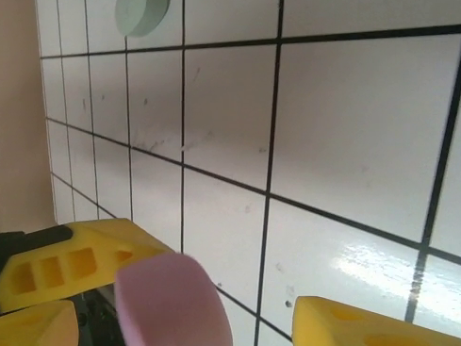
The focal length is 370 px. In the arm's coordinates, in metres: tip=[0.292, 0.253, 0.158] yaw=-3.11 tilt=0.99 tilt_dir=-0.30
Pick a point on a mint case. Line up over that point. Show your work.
Mint case: at (143, 2)
Going straight down, the gripper lands at: (437, 216)
Gap right in the picture ≈ -0.211 m
Gap up in the picture ≈ 0.138 m
Picture right, in the arm's axes = (cos(yaw), sin(yaw)) = (cos(-3.11), sin(-3.11)) = (-1.000, -0.032)
Picture up, in the arm's axes = (-sin(yaw), cos(yaw)) = (0.032, -1.000)
Move = gap right * picture right + gap up * picture up = -0.211 * (-1.000, -0.032) + 0.138 * (0.032, -1.000) = (0.215, -0.131) m
Goal = tip + move = (0.292, 0.253) + (0.215, -0.131) = (0.507, 0.122) m
Distance to move = sqrt(0.215^2 + (-0.131)^2) = 0.252 m
Lined up before the move (within 0.02 m)? 0.252 >= 0.02, so no
